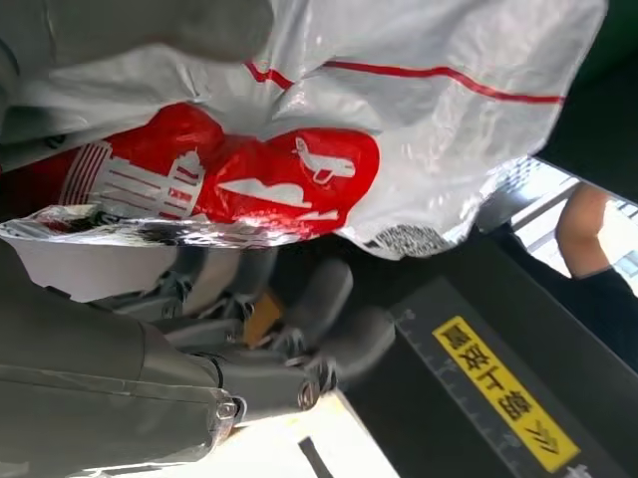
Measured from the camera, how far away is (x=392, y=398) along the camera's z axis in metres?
0.275

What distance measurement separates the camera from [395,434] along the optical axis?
0.865ft

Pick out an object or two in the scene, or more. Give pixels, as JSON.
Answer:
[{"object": "package", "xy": [306, 130]}]

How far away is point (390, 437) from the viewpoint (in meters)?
0.263

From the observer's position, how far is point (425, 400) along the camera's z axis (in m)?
0.276

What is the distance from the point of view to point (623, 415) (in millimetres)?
273

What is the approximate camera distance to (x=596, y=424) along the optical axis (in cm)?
27.0

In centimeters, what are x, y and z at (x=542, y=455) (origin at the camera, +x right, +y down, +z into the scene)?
(13.0, 12.7, 26.1)

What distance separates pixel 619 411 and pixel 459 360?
0.094 m

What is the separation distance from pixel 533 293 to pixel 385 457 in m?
0.158

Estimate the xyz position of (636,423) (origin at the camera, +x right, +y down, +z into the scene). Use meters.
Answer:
(0.188, 0.110, 0.271)

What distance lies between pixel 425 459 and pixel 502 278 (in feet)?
0.463

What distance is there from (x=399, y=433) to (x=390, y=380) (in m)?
0.032

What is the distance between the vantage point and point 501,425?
0.883 feet

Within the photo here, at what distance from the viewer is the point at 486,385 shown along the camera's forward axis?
0.282 metres
